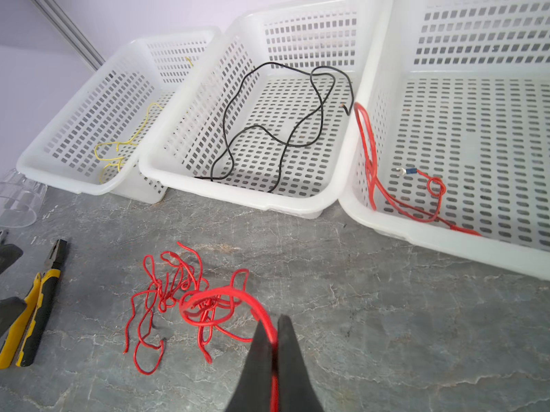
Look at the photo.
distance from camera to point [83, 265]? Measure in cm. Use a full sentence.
In this image, the depth of point [83, 265] is roughly 37.8 centimetres.
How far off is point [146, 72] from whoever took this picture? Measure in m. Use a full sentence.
The distance between the lens and point [146, 72] is 0.525 metres.
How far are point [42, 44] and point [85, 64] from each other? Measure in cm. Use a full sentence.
The distance from point [42, 44] to point [85, 64] is 9.8 centimetres.
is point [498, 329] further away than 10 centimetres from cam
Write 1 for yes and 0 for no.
1
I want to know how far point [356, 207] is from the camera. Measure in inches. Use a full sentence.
From where the picture was taken, point [356, 207] is about 7.5 inches away.
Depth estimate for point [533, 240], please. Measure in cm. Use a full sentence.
Point [533, 240] appears at a camera distance of 23.5 centimetres.
